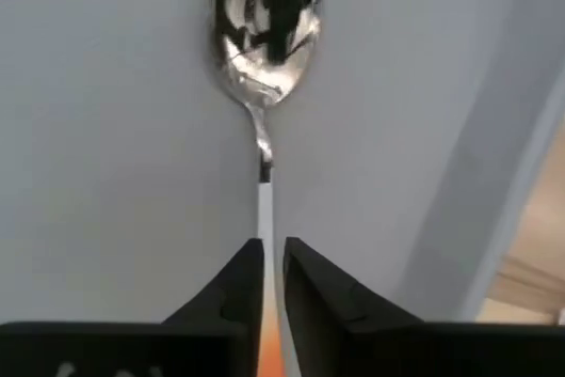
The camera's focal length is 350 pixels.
What distance along the pointing axis separates the jaws from the spoon @ [263, 64]?
=> 20 millimeters.
Is the spoon @ [263, 64] left or right of the gripper, and by how much?
=> 3 millimeters left.
In the wrist-mounted camera's frame, is an up or a down shift needed to point at the spoon @ [263, 64]?
=> Up.
